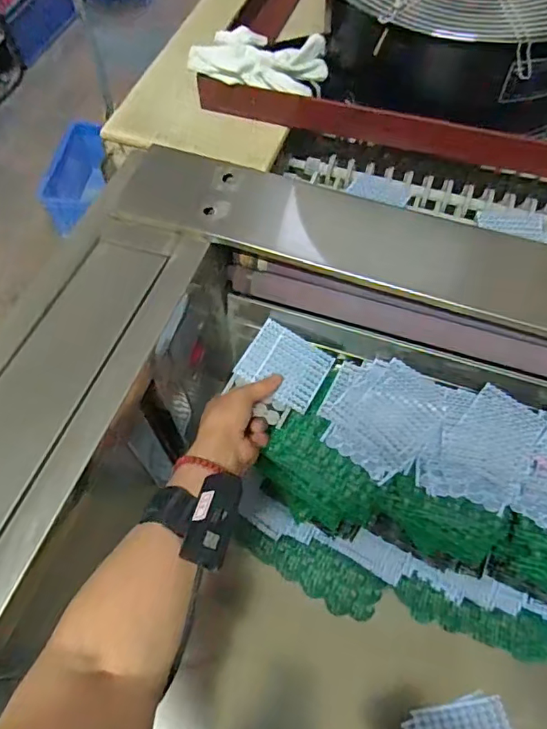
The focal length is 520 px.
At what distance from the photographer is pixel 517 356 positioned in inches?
20.87

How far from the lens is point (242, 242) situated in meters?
0.52

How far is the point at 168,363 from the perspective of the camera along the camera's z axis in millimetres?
510

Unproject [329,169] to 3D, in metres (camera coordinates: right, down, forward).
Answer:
(0.068, -0.238, 0.631)

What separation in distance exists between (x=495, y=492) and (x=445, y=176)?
376mm

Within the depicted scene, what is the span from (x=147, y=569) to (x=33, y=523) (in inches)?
3.44

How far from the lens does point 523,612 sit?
1.875 ft

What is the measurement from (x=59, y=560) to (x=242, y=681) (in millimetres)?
803

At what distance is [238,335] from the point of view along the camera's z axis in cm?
63.6

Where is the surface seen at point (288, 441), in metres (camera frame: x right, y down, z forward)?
(0.017, 0.084, 0.564)

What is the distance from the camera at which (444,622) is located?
58.9 centimetres

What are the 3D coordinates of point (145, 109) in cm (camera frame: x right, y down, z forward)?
(-14.8, -29.4, 59.6)

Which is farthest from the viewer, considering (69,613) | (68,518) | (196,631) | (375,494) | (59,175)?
(59,175)

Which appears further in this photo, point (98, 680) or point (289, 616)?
point (289, 616)

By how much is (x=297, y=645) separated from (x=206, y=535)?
2.645 feet

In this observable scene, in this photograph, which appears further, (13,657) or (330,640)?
(330,640)

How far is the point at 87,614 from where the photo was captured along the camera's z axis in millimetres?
346

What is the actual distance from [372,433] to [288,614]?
0.70 metres

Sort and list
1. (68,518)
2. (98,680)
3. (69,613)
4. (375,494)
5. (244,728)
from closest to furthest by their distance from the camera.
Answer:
1. (98,680)
2. (69,613)
3. (68,518)
4. (375,494)
5. (244,728)

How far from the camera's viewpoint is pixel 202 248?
0.50 m

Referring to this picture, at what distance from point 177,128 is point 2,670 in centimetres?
53.5

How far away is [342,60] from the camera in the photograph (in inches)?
23.00

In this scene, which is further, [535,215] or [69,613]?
[535,215]
